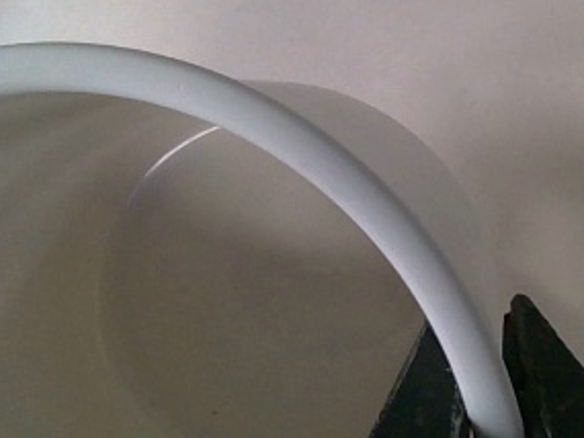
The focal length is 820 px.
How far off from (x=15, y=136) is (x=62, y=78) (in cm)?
3.4

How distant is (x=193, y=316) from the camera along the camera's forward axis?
17.2 centimetres

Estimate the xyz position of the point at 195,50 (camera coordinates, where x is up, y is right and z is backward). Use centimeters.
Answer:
(4.3, -2.4, -20.9)

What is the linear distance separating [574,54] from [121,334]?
0.114 metres

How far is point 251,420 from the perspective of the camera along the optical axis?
170 millimetres

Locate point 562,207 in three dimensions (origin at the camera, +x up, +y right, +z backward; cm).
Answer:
(0.2, 6.1, -18.0)

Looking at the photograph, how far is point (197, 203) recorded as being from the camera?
173 millimetres

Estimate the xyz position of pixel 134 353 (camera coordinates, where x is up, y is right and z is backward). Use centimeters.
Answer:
(-2.6, -3.0, -16.9)

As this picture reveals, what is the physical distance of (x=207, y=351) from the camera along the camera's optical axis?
0.172m

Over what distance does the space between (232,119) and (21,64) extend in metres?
0.021

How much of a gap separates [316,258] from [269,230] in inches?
0.48

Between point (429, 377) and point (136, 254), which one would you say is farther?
point (136, 254)

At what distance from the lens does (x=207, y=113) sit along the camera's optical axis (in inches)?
3.02

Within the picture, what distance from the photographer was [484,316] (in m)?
0.078

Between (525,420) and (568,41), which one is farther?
(568,41)

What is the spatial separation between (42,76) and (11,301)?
7.1 cm

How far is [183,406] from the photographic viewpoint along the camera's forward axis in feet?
0.555

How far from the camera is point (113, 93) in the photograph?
0.259ft

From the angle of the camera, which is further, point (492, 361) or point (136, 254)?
point (136, 254)

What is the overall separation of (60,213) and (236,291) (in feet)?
0.142

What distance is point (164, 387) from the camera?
0.555ft
